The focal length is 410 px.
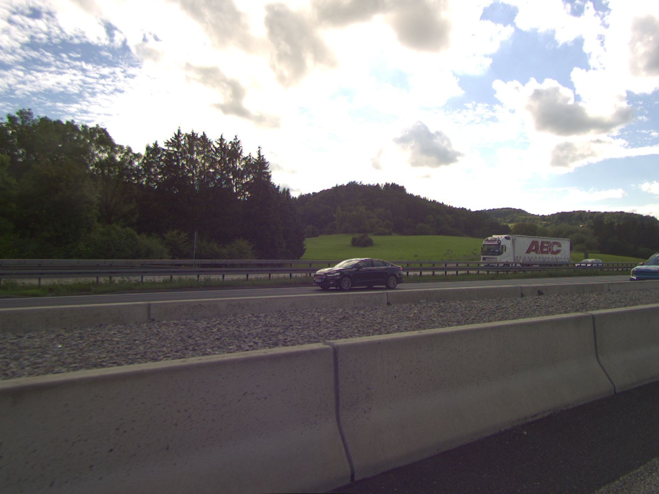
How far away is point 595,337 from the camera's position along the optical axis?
4763 millimetres

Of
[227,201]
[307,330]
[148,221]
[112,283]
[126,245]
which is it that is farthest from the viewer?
[227,201]

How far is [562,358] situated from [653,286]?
8597 mm

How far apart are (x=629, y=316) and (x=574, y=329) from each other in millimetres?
1353

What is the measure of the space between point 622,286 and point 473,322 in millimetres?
8024

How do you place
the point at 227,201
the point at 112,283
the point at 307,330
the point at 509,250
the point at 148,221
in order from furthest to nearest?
1. the point at 227,201
2. the point at 148,221
3. the point at 509,250
4. the point at 112,283
5. the point at 307,330

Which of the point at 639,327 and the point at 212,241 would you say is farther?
the point at 212,241

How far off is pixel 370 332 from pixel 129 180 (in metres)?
68.0

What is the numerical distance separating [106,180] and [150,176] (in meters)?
10.7

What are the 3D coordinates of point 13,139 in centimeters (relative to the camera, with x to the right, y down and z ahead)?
(-3214, -1051, 3975)

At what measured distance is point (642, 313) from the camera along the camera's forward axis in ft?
17.9

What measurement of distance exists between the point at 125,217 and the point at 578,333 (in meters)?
79.6

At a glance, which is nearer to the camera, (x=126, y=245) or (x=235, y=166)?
(x=126, y=245)

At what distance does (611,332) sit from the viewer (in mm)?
4988

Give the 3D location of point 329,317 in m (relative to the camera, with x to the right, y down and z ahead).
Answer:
(-0.01, 0.80, 4.78)

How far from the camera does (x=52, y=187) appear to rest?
3033cm

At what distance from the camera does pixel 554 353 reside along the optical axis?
13.9ft

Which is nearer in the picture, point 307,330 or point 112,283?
point 307,330

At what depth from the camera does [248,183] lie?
61.7 m

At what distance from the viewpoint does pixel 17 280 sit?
16268mm

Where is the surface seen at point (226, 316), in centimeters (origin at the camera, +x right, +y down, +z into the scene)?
(-118, 76, 455)

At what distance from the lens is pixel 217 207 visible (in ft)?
219

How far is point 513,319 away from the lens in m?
5.21
